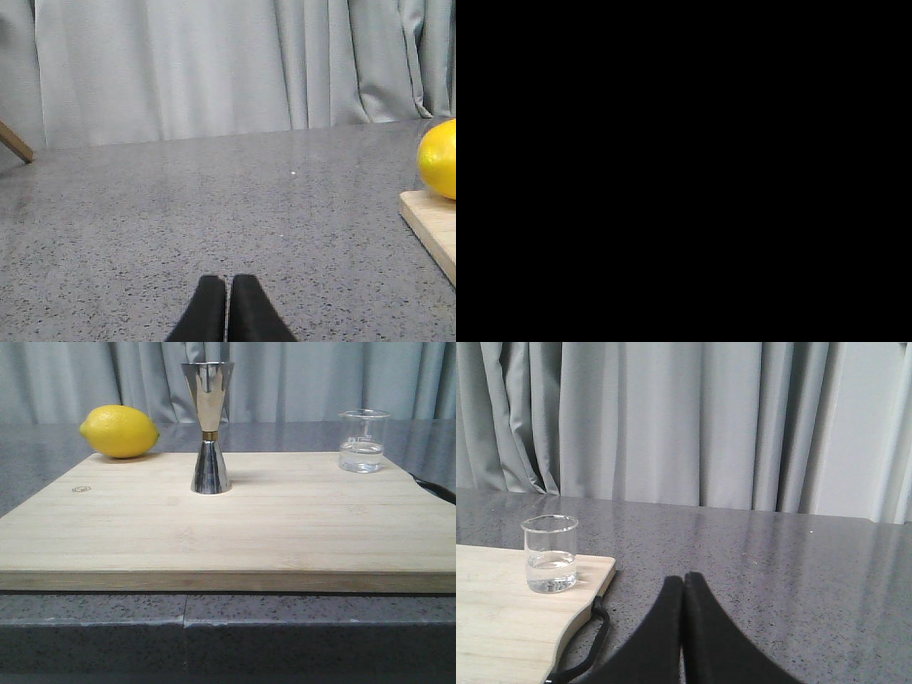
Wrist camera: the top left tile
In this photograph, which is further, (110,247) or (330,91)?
(330,91)

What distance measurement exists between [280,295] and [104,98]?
1.653 feet

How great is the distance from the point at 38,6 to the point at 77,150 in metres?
0.209

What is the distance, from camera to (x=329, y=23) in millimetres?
669

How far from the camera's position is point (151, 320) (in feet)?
0.977

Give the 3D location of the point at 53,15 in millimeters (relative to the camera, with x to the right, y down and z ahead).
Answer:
(-246, -220, 684)

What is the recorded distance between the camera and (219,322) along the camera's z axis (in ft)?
0.293

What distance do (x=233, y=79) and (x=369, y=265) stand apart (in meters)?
0.438

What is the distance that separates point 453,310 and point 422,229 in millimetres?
80

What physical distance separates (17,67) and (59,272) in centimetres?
45.0

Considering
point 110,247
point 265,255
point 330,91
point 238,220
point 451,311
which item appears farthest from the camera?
point 330,91

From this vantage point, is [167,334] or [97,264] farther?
[97,264]

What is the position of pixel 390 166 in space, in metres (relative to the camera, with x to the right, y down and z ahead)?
(0.177, -0.004, 0.526)

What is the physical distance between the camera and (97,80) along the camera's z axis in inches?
28.09

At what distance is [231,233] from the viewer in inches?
15.93

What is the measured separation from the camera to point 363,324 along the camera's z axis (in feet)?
0.901

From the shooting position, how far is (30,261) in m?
0.391

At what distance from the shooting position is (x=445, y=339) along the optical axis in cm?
25.7

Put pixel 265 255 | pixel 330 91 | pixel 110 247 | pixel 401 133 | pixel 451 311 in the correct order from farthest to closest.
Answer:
1. pixel 330 91
2. pixel 401 133
3. pixel 110 247
4. pixel 265 255
5. pixel 451 311

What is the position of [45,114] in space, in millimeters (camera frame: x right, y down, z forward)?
(-276, -85, 730)

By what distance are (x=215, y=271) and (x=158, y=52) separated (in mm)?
445

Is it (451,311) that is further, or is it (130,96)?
(130,96)

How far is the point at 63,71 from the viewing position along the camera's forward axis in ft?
2.322
